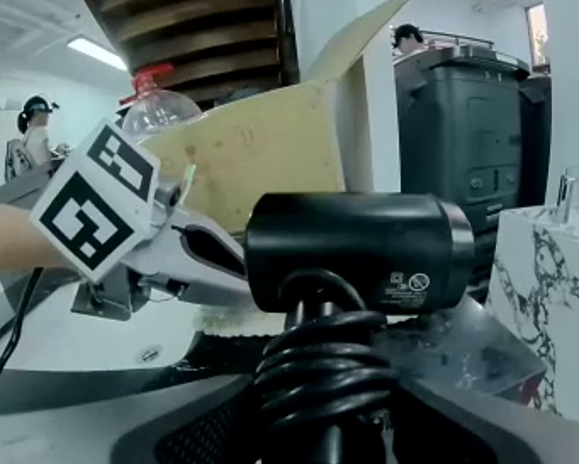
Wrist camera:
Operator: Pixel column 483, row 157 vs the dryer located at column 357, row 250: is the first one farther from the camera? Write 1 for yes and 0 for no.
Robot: 1
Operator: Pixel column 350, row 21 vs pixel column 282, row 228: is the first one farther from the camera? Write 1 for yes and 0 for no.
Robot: 1
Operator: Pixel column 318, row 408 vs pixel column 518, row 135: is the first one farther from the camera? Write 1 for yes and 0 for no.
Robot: 0
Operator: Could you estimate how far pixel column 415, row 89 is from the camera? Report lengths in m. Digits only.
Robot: 0.782
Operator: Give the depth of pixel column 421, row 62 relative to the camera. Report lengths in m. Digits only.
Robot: 0.729
